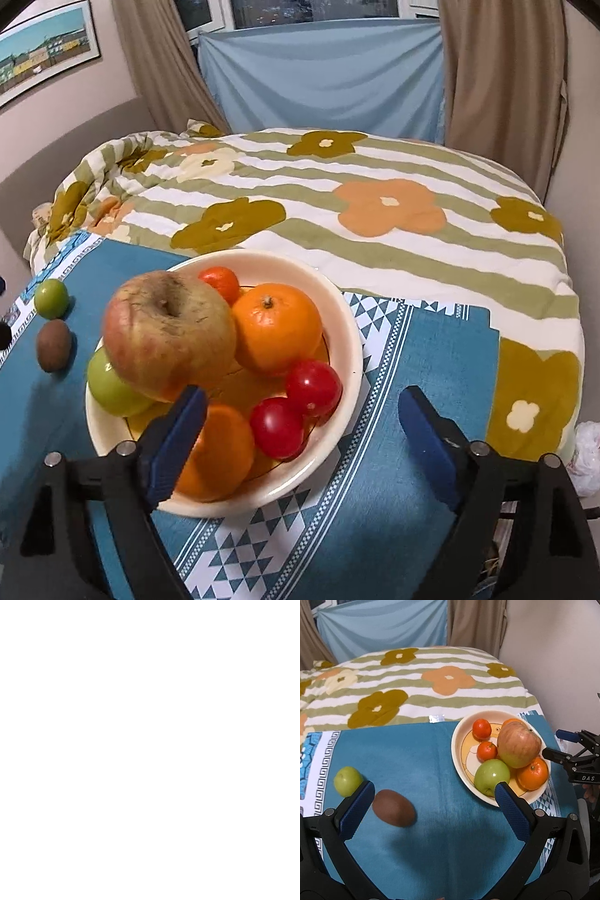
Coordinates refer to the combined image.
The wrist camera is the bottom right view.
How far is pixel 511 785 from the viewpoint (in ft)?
0.755

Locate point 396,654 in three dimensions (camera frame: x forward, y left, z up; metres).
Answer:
(0.810, 0.371, 0.699)

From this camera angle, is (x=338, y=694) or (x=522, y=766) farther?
(x=338, y=694)

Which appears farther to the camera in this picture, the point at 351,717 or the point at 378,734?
the point at 351,717

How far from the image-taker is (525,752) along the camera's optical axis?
0.559 ft

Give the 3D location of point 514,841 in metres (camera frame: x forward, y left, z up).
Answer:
(0.183, -0.111, -0.153)

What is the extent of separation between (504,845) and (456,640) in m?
1.425

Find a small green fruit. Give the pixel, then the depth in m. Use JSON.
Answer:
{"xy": [347, 781], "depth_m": 0.166}

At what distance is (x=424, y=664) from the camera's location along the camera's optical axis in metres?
0.754

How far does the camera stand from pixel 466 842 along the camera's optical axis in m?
0.181

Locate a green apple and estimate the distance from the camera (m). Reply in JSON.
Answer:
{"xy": [491, 775], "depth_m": 0.185}

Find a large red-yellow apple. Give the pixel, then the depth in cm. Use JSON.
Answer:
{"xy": [518, 745], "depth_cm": 17.1}

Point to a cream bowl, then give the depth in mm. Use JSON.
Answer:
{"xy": [454, 747], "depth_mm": 226}

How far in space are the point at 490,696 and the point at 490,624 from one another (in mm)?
930

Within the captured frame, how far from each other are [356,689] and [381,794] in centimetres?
74.0

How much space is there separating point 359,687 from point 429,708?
457 millimetres

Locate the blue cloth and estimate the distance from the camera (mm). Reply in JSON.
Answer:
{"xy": [436, 842], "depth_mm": 178}

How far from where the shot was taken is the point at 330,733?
0.832 ft

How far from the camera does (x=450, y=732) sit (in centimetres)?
28.6

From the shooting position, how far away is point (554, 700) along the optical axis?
67.9 cm

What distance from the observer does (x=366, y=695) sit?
591 millimetres

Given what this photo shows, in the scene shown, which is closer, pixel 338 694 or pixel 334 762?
pixel 334 762

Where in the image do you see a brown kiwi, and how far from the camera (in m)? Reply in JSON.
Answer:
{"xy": [393, 807], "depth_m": 0.168}
